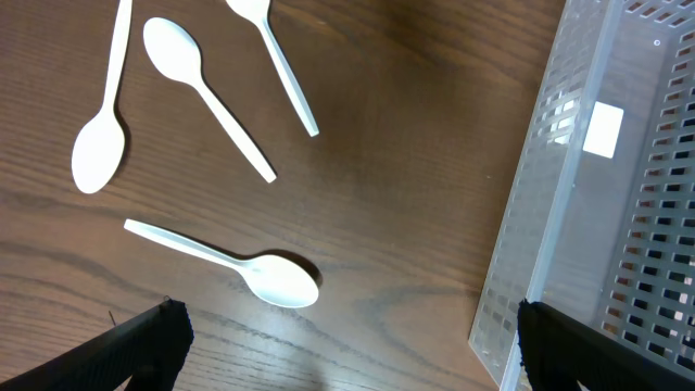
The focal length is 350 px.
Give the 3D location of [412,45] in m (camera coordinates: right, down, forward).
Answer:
(0.052, -0.128, 0.299)

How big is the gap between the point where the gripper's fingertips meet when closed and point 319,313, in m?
0.207

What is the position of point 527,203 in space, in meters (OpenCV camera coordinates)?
(0.137, 0.006, 0.272)

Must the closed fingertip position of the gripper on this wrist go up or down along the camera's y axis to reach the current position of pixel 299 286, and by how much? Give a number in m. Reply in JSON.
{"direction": "down", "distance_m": 0.039}

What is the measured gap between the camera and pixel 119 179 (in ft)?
0.926

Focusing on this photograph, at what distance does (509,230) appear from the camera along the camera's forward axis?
28.5cm

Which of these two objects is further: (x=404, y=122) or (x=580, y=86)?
(x=404, y=122)

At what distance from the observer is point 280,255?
29.0 cm

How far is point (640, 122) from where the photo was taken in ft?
1.011

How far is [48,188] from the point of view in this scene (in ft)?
0.915

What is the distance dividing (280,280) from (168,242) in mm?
95

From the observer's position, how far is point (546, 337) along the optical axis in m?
0.081

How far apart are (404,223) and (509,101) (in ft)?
0.458

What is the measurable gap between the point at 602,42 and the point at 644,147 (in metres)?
0.140

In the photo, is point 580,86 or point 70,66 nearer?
point 580,86

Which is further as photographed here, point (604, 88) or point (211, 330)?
point (604, 88)

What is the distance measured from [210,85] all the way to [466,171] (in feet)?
0.738

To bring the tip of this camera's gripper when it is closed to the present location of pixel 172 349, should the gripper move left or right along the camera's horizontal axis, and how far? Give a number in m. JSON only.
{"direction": "left", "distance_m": 0.044}

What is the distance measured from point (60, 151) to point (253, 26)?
18.5cm

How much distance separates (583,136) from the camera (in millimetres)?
221

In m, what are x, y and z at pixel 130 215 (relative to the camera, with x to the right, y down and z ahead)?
(-0.177, 0.016, 0.283)

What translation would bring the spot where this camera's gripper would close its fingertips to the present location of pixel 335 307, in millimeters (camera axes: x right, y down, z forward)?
(-12, 59, 197)

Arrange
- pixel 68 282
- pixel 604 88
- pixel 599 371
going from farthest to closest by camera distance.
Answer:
pixel 604 88, pixel 68 282, pixel 599 371

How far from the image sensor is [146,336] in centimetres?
7.7

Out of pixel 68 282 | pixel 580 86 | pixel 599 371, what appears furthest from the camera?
pixel 68 282

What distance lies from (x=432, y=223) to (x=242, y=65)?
205 mm

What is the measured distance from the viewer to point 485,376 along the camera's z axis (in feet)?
0.982
